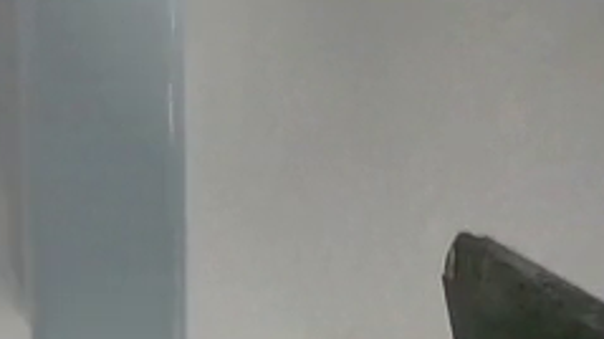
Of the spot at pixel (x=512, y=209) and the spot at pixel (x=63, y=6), the spot at pixel (x=63, y=6) is higher.
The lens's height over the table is 8.3 inches.
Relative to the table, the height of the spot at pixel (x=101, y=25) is 1.9 inches.
